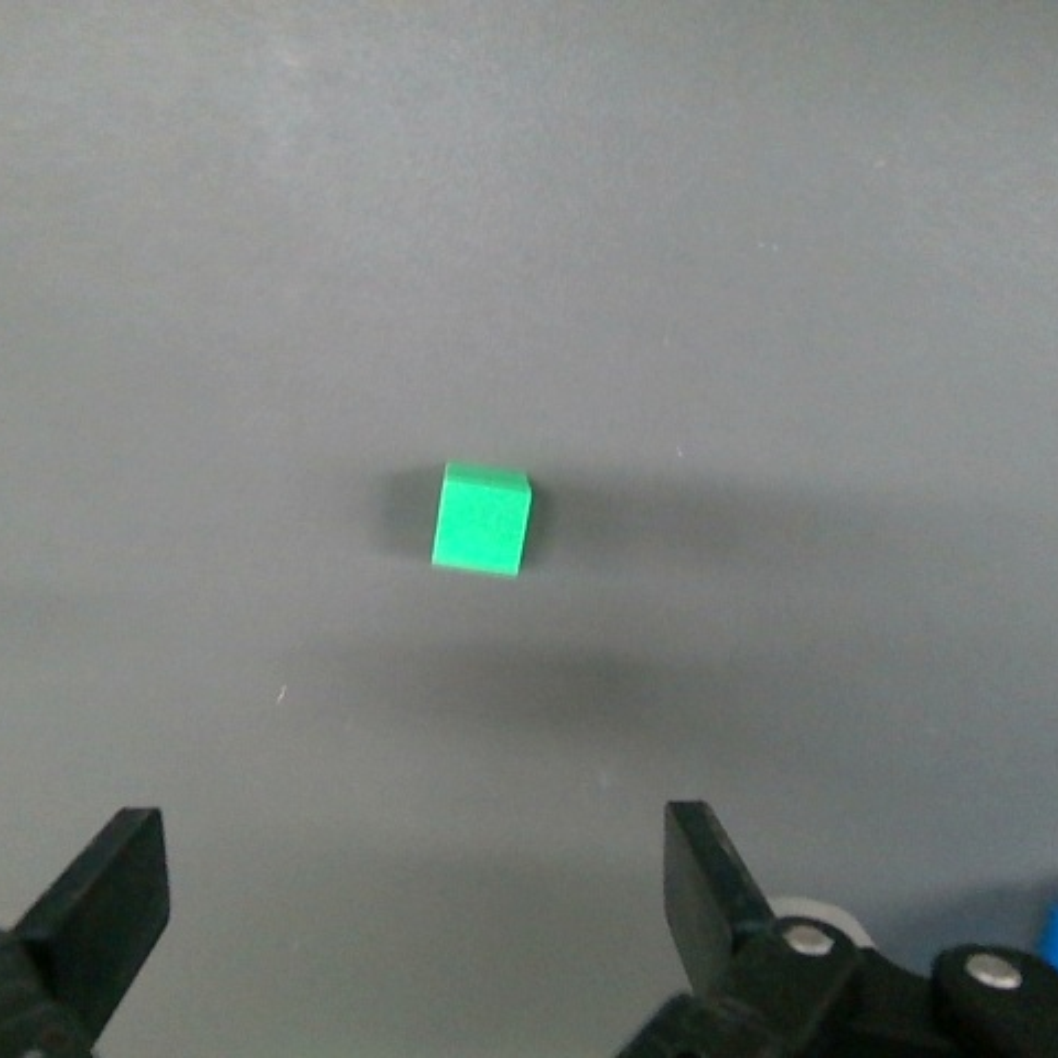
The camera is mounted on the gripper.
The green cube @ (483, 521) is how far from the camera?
approx. 34.0 cm
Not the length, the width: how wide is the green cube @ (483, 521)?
approx. 3.7 cm
